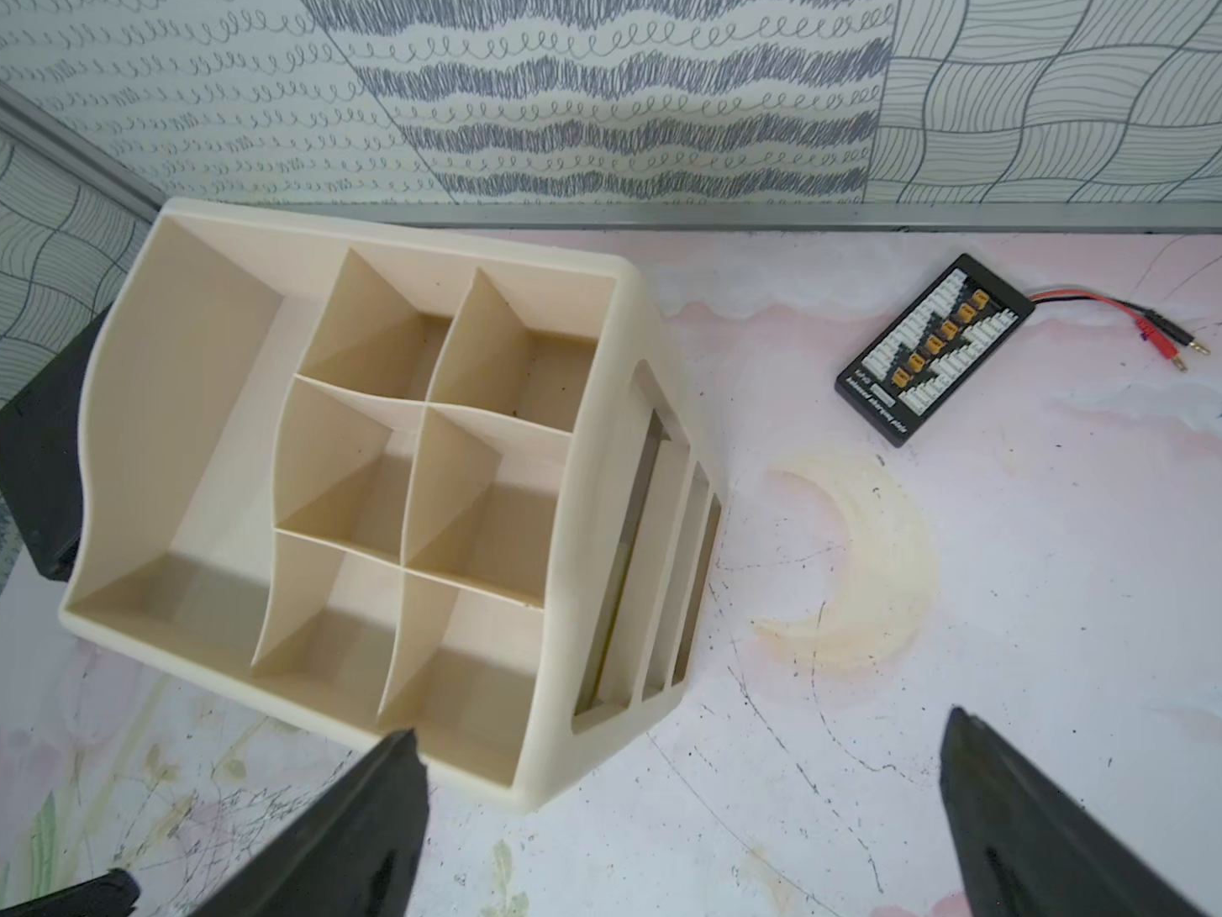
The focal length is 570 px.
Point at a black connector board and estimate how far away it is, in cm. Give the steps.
Pixel: (969, 312)
Edge pixels: (864, 416), (1000, 279)
Size in the image = √((1000 − 864)² + (416 − 279)²) = 193 px
Real size ≈ 14.6 cm
Depth = focal length × real size ÷ size in the image = 570 × 14.6 ÷ 193 = 43.1 cm
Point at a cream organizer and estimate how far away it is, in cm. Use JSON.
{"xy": [493, 501], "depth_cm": 22.1}
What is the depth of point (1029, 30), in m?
0.353
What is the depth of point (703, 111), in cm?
44.2
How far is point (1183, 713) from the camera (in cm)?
35.0
